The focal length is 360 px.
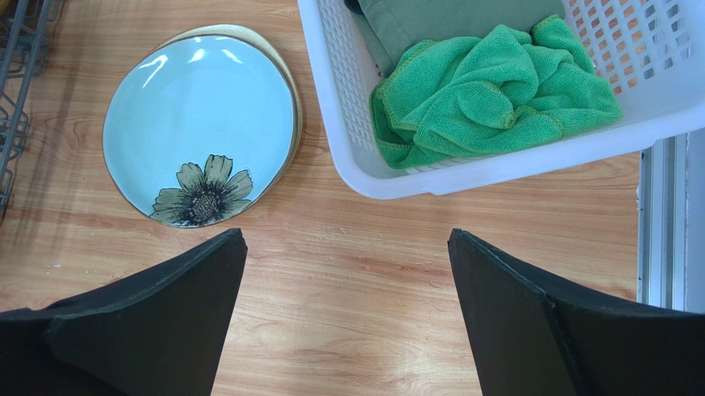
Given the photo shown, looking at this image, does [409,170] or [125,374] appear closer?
[125,374]

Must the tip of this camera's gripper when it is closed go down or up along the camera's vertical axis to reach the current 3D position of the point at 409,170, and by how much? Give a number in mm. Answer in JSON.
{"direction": "up", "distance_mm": 39}

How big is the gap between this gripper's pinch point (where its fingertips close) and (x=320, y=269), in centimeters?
20.8

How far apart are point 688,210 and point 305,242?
0.381 m

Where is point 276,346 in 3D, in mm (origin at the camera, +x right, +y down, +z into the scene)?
(-70, 147, 346)

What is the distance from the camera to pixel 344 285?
1.127 ft

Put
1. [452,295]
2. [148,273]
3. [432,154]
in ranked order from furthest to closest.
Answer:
[452,295], [432,154], [148,273]

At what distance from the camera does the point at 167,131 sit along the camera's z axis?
37.1 cm

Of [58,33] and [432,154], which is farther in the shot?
[58,33]

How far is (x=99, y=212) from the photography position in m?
0.392

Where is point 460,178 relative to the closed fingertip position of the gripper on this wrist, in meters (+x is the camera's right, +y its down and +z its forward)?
(0.075, -0.029, 0.086)

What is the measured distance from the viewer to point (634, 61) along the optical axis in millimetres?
274

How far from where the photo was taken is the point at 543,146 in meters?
0.233

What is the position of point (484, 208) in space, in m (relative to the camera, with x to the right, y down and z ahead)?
(0.128, 0.011, 0.333)

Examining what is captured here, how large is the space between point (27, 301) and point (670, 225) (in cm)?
68.0

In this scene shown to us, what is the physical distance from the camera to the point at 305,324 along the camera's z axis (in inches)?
13.56

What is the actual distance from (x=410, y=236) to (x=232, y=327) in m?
0.200

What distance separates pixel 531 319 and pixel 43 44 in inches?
22.54

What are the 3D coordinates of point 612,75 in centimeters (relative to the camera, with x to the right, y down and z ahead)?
(22.2, -10.2, 29.4)

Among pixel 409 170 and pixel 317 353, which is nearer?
pixel 409 170

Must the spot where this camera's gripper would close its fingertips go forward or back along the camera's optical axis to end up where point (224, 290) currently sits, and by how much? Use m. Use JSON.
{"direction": "back", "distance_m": 0.025}

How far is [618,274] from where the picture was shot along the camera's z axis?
31.0 cm

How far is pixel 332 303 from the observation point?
1.126 ft

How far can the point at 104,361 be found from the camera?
0.213 ft

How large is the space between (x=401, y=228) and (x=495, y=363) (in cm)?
24.0

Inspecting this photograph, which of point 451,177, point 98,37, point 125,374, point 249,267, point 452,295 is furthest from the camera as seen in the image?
point 98,37

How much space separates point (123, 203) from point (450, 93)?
1.172 ft
